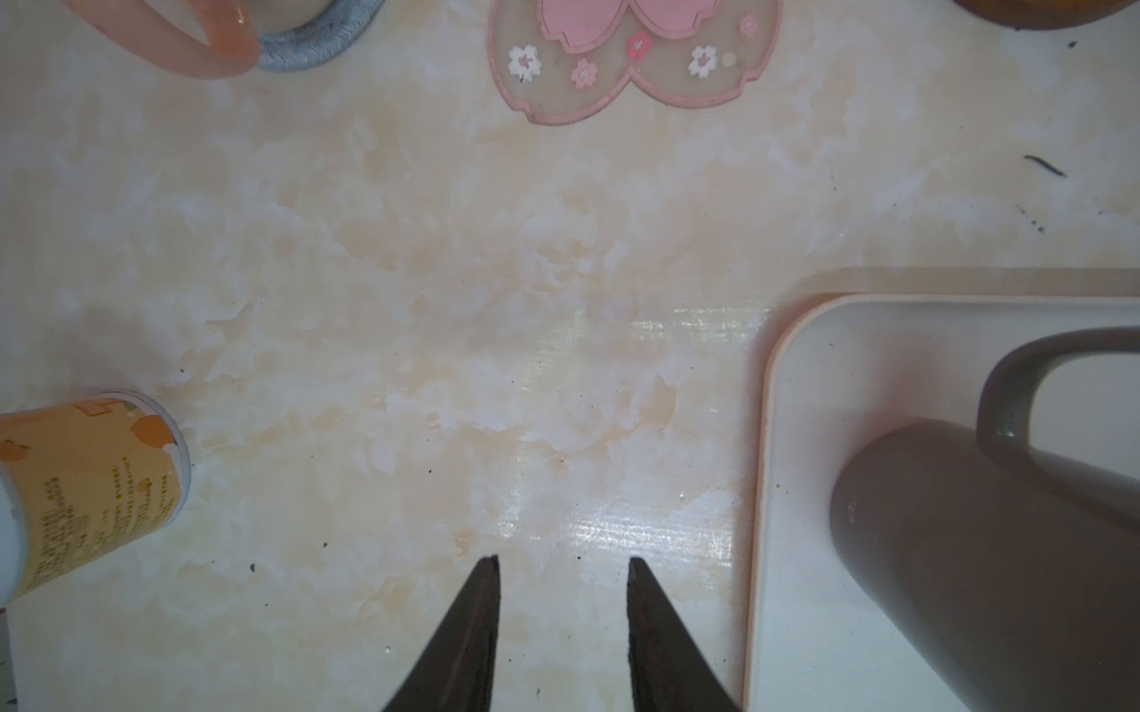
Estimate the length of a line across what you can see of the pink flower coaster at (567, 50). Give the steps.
Real size ≈ 11.5 cm
Edges: (490, 62), (766, 62)
Apparent size = 766 - 490 = 276 px
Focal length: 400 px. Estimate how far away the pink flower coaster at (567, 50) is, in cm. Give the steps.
Distance = focal length × real size / apparent size = 400 × 11.5 / 276 = 16.7 cm
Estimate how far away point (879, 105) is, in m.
0.158
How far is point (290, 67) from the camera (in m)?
0.182
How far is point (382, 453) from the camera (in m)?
0.195
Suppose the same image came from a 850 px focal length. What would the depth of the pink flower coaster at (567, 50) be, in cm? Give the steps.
Distance = focal length × real size / apparent size = 850 × 11.5 / 276 = 35.4 cm
